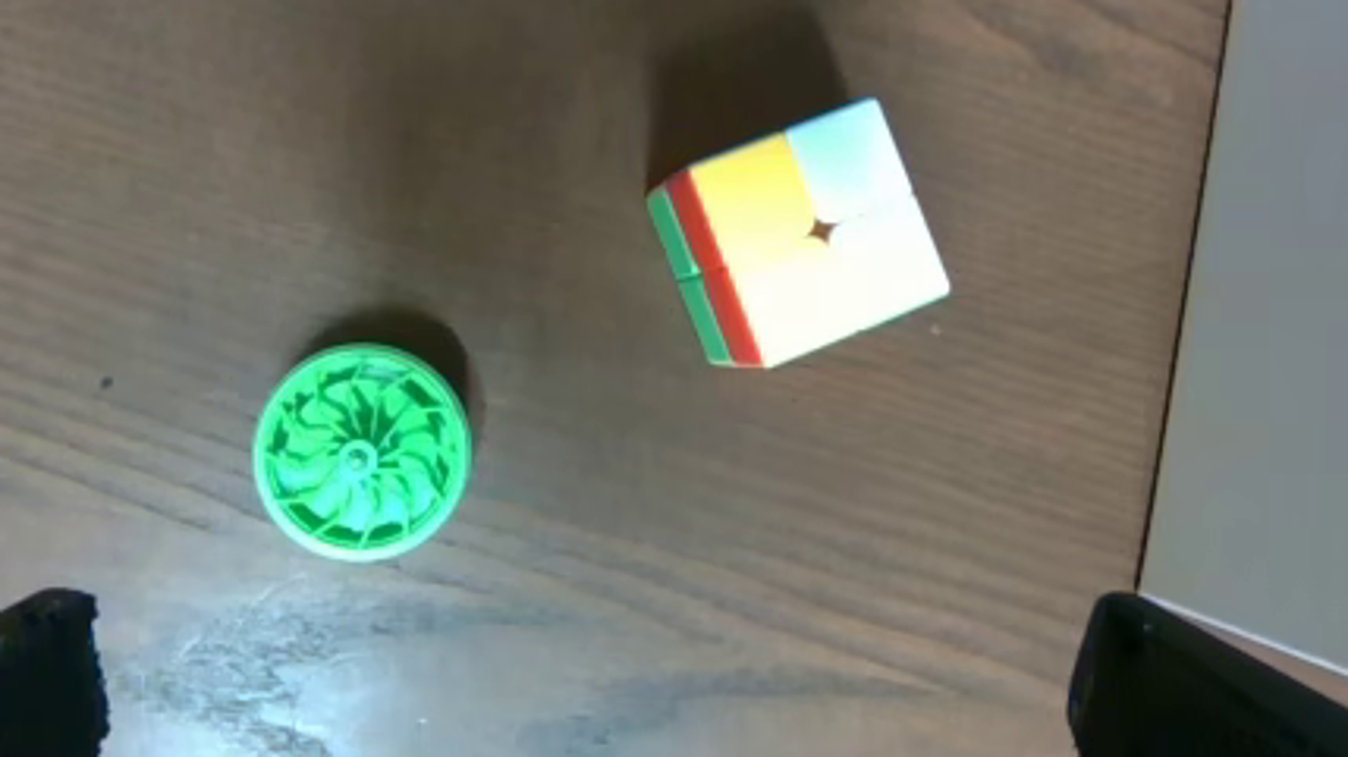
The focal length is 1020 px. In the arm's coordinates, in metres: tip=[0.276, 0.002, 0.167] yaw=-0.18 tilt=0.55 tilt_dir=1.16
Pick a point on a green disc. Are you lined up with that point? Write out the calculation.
Green disc: pixel (362, 450)
Going straight down, the gripper lands at: (472, 466)
Error right in the image ≈ -0.027 m
Error up in the image ≈ 0.006 m
Image right, in the arm's axes = (cos(yaw), sin(yaw)) = (cos(-0.18), sin(-0.18)) = (0.984, -0.179)
Image up, in the arm's axes = (-sin(yaw), cos(yaw)) = (0.179, 0.984)
Move = error right × image right + error up × image up = -0.027 × (0.984, -0.179) + 0.006 × (0.179, 0.984) = (-0.025, 0.011) m
Goal = tip + move = (0.276, 0.002) + (-0.025, 0.011) = (0.251, 0.013) m
Distance to move = √((-0.025)² + 0.011²) = 0.027 m
Lined up (within 0.02 m)? 0.027 ≥ 0.02, so no
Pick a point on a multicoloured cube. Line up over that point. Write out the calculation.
Multicoloured cube: pixel (802, 230)
Going straight down, the gripper lands at: (472, 466)
Error right in the image ≈ 0.072 m
Error up in the image ≈ 0.058 m
Image right, in the arm's axes = (cos(yaw), sin(yaw)) = (cos(-0.18), sin(-0.18)) = (0.984, -0.179)
Image up, in the arm's axes = (-sin(yaw), cos(yaw)) = (0.179, 0.984)
Move = error right × image right + error up × image up = 0.072 × (0.984, -0.179) + 0.058 × (0.179, 0.984) = (0.081, 0.044) m
Goal = tip + move = (0.276, 0.002) + (0.081, 0.044) = (0.357, 0.046) m
Distance to move = √(0.081² + 0.044²) = 0.092 m
Lined up before moving (within 0.02 m)? 0.092 ≥ 0.02, so no
